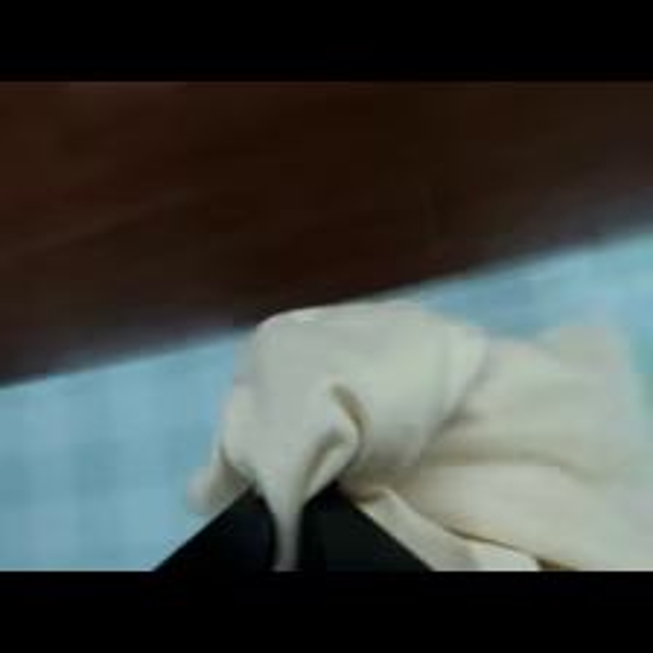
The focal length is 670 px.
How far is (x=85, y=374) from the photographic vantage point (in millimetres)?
550

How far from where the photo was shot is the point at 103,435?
0.53 metres

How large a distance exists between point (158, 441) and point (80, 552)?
0.10 meters

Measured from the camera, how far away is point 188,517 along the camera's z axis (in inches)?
19.51

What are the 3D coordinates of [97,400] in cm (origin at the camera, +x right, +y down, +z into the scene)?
(-15.0, 3.1, 54.0)

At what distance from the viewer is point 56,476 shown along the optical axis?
53.2cm

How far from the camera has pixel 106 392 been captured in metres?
0.54

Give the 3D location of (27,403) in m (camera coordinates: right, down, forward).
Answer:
(-0.215, 0.034, 0.561)

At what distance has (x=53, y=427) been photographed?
544mm

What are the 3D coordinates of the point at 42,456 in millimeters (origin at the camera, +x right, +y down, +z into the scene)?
(-195, 76, 541)

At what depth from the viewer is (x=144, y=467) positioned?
51.1 cm

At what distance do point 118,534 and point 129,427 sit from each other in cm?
8.2

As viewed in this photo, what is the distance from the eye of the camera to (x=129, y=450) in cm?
51.8

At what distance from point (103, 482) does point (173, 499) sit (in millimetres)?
61

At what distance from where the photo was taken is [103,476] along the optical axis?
52.0 centimetres

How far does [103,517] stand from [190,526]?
7.2 centimetres

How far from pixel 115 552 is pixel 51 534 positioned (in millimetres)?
56
